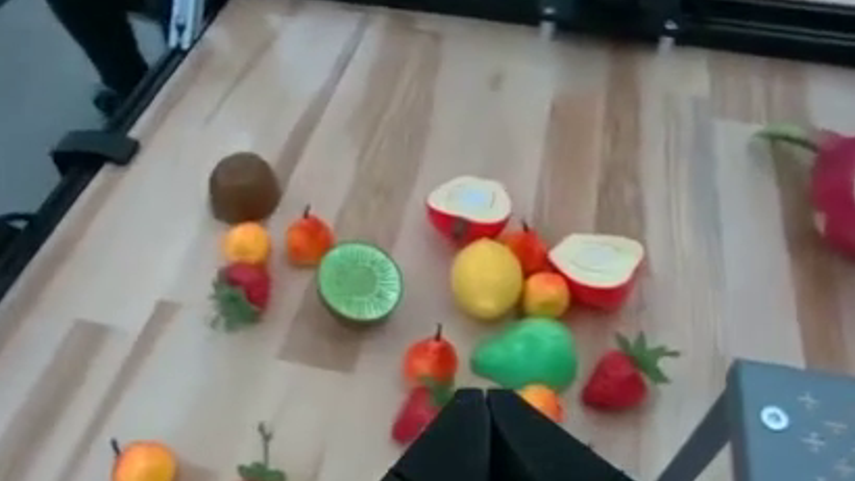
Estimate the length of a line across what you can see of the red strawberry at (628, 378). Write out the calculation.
Actual span ≈ 4.0 cm
Endpoints: (613, 409), (646, 343)
Span in pixels = √((646 - 613)² + (409 - 343)²) = 74 px
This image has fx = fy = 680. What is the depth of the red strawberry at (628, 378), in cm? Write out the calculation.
Depth = focal length · actual span / span in pixels = 680 · 4.0 / 74 = 36.8 cm
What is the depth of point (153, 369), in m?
0.39
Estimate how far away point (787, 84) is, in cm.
58.2
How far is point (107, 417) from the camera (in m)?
0.38
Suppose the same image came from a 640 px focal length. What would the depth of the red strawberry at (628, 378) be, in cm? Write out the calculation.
Depth = focal length · actual span / span in pixels = 640 · 4.0 / 74 = 34.6 cm
